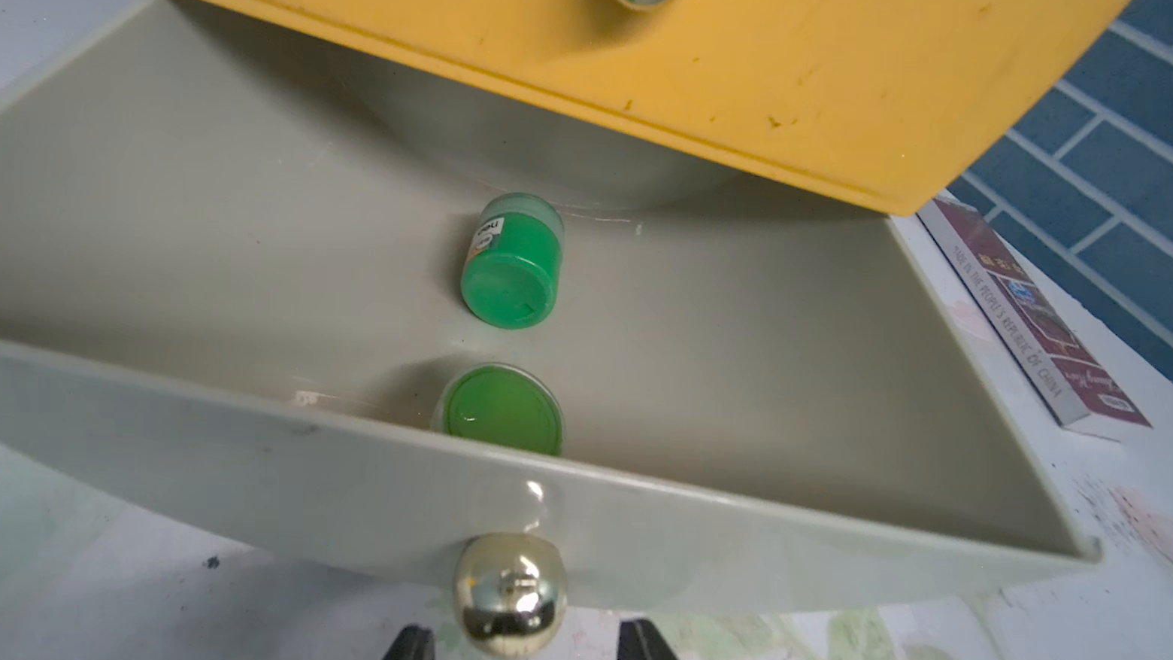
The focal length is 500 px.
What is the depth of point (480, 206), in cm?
20.5
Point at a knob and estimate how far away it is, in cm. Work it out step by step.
Pixel: (510, 594)
Opposite edges: (453, 596), (566, 596)
Size in the image = 566 - 453 = 113 px
Real size ≈ 1.9 cm
Distance = focal length · real size / size in the image = 500 · 1.9 / 113 = 8.4 cm
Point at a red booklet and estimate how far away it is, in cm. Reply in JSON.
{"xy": [1029, 320], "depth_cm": 33.0}
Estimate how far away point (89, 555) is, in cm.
13.1
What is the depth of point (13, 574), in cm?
12.5
